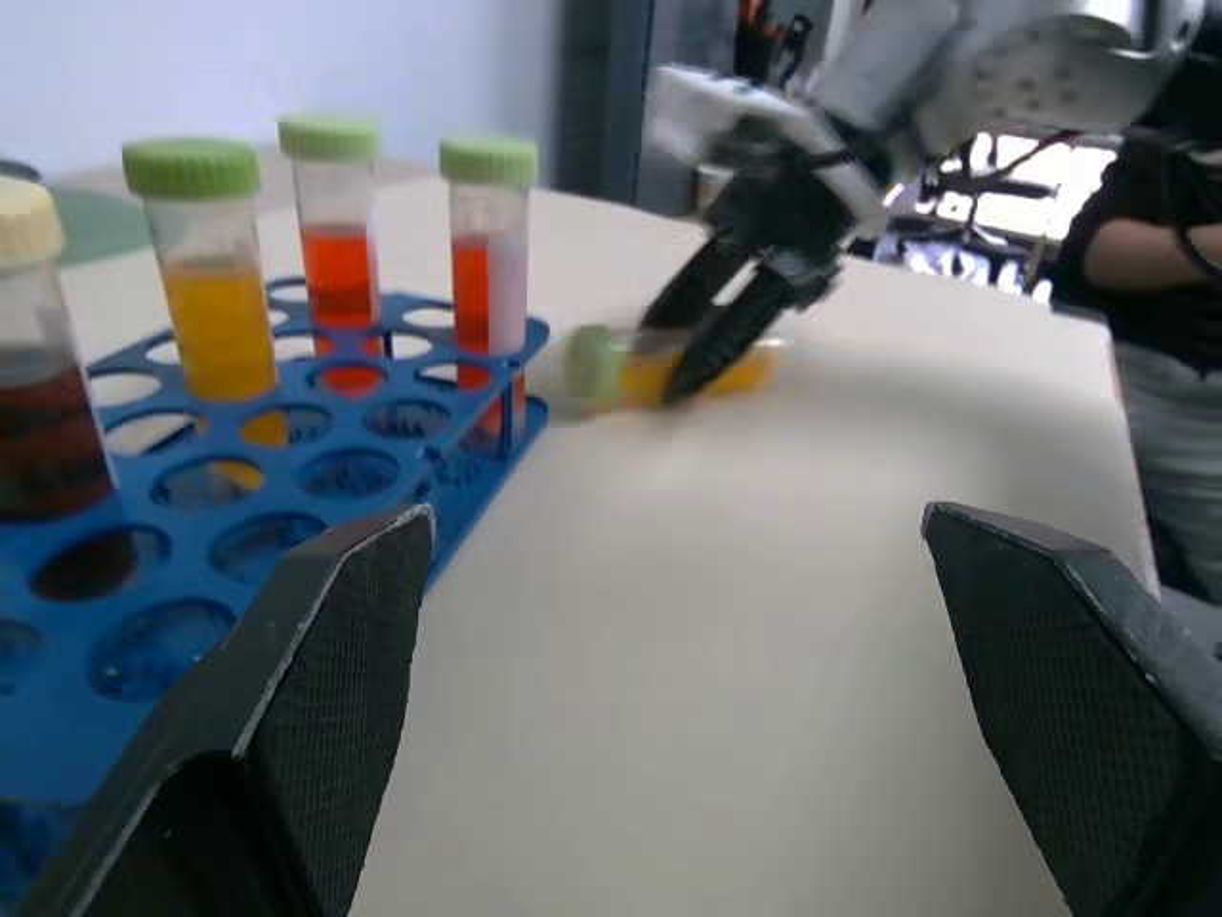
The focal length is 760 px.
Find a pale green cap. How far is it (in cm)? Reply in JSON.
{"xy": [472, 161], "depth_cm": 25.0}
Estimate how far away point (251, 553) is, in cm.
18.7
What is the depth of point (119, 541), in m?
0.183
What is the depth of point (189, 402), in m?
0.236
